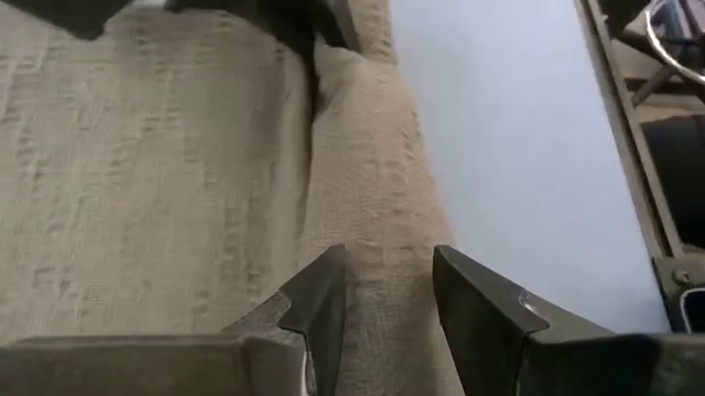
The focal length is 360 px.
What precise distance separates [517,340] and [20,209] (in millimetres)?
188

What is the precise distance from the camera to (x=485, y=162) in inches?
7.33

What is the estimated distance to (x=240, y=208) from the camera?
0.503 ft

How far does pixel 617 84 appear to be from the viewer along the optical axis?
216 millimetres

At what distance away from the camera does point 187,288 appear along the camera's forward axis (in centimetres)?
13.9

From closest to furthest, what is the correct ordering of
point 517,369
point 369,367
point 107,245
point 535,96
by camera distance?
point 517,369 < point 369,367 < point 107,245 < point 535,96

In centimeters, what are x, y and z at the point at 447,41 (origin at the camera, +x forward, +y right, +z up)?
(22.1, 5.8, 10.0)

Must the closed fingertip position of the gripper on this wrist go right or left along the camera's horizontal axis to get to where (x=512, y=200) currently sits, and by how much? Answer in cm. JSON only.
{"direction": "right", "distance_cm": 6.9}

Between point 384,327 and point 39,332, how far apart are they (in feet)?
0.42

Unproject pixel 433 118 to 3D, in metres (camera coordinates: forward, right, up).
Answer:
(0.195, 0.043, 0.046)

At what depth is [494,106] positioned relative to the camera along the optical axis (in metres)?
0.20

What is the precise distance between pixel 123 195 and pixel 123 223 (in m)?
0.01

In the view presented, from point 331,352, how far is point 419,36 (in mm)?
200

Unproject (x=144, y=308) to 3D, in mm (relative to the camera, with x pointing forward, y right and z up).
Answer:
(135, -81, -41)

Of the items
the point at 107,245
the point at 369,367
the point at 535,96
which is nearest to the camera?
the point at 369,367

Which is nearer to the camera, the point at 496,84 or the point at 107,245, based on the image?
the point at 107,245

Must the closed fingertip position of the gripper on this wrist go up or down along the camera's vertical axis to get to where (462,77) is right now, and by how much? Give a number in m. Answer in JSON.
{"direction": "up", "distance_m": 0.092}

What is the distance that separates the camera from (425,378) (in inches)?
3.88

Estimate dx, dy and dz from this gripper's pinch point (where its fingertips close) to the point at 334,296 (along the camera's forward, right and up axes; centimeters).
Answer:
(-2.7, -1.5, -0.3)

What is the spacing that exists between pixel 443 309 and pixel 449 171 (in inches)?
3.97

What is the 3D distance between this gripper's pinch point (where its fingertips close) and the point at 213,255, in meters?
0.08

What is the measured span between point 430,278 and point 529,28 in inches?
8.26

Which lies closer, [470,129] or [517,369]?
[517,369]

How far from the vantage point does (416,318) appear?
10.3cm

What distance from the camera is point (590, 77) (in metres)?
0.22

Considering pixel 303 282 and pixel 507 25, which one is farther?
pixel 507 25

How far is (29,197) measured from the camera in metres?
0.15
